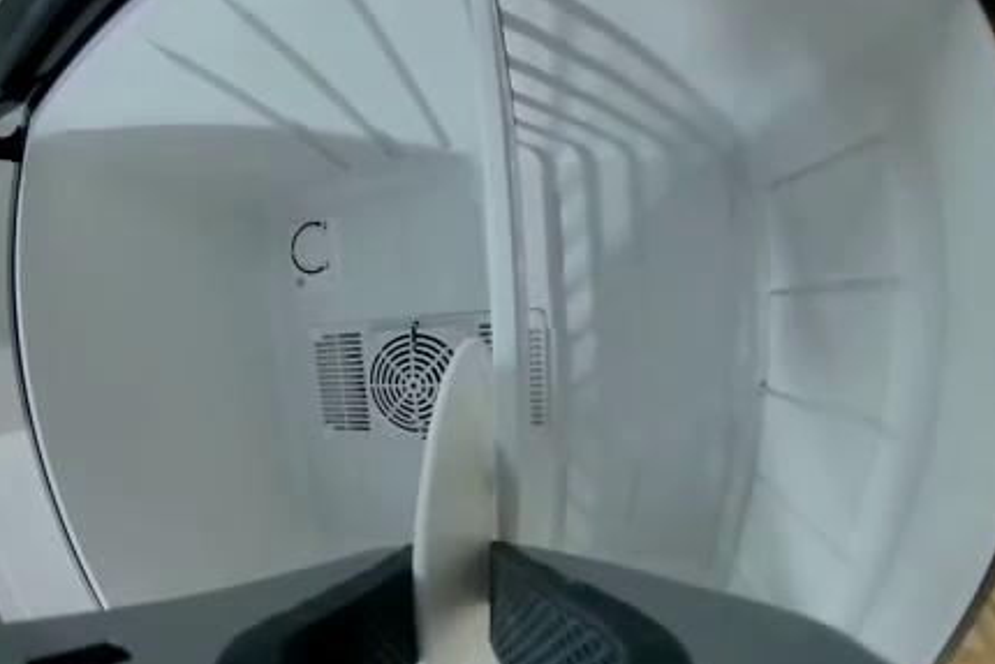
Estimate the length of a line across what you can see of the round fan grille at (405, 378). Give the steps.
True size ≈ 7.6 cm
Endpoints: (391, 421), (420, 333)
Size in pixels = √((420 − 391)² + (421 − 333)²) = 93 px
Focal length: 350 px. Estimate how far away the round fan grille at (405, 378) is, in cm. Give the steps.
Distance from the camera = focal length × true size ÷ size in pixels = 350 × 7.6 ÷ 93 = 28.6 cm
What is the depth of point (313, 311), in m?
0.285
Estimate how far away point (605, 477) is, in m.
0.258
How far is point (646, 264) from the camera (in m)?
0.220
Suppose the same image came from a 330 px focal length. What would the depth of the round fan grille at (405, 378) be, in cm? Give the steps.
Distance from the camera = focal length × true size ÷ size in pixels = 330 × 7.6 ÷ 93 = 27.0 cm
